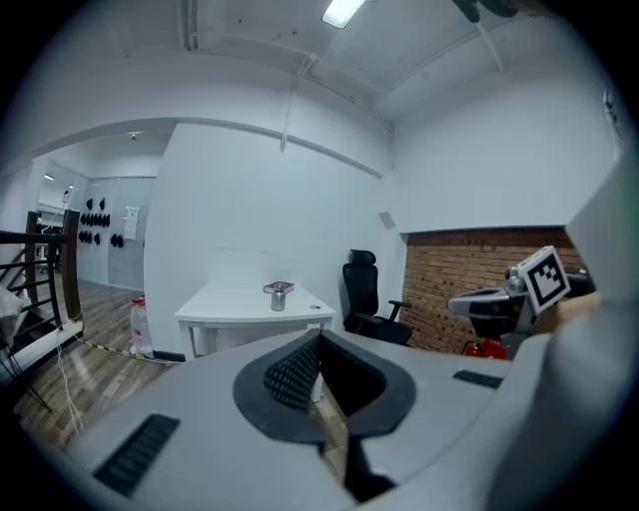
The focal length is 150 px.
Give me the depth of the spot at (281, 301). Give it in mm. 770 mm
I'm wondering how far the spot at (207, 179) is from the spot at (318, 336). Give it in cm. 143.2 cm
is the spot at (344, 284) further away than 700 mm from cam yes
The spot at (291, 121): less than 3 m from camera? yes
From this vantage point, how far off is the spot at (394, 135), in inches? 68.4 in
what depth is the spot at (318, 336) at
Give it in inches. 3.9 in
